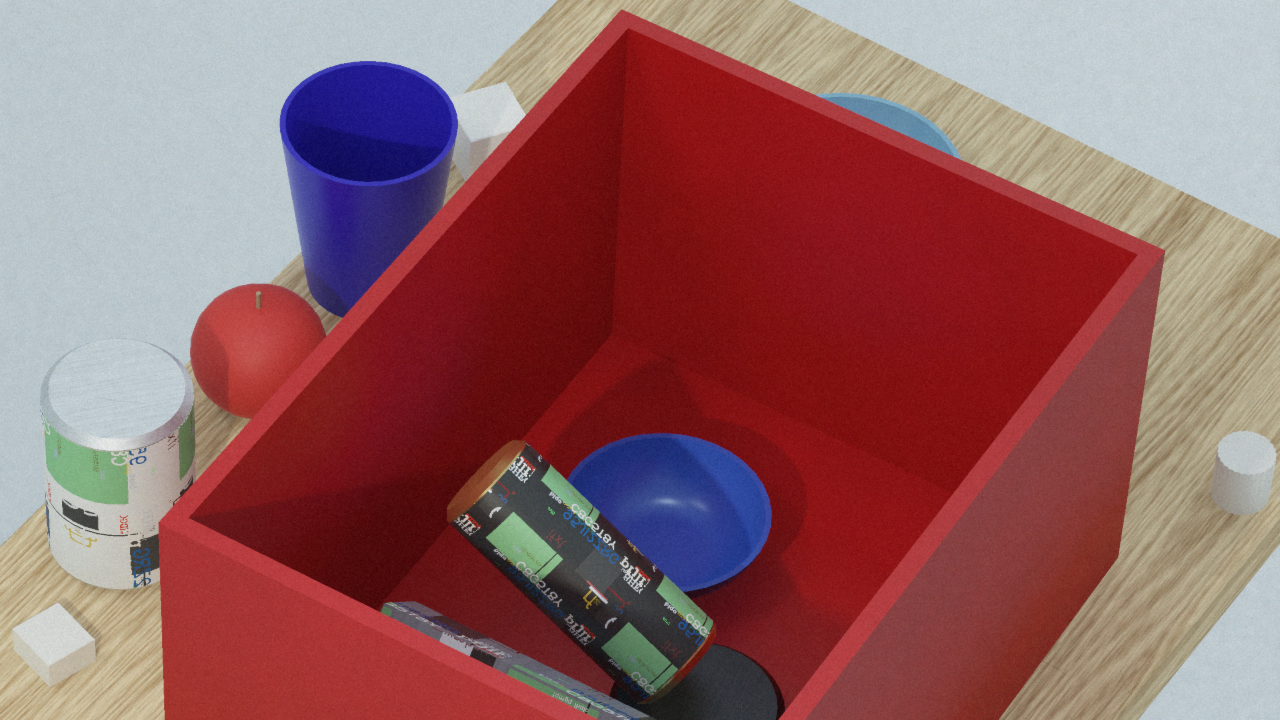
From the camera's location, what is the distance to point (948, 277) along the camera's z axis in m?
2.77

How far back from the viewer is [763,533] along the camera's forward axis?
2.81 m

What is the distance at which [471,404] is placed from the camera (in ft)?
9.20

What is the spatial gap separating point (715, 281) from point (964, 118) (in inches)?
10.01

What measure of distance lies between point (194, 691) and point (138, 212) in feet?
5.34

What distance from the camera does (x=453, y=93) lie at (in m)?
4.32

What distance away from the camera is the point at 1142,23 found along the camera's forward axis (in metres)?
4.40

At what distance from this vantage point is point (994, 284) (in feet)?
9.04

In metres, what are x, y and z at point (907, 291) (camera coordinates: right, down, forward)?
(0.131, -0.034, 2.794)

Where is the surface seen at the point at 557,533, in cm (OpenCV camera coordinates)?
(-3.9, 8.1, 267.9)

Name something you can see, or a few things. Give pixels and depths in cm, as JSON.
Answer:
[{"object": "block", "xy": [54, 644], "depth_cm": 276.4}, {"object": "bowl", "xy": [680, 506], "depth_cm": 285.3}]

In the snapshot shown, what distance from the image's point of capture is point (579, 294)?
287.4 centimetres

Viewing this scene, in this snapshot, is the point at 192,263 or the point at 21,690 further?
the point at 192,263

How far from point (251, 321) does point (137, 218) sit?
54.25 inches

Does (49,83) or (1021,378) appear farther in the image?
(49,83)

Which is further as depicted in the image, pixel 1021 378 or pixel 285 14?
pixel 285 14

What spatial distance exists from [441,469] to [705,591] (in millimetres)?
143

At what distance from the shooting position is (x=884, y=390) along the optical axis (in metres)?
2.85
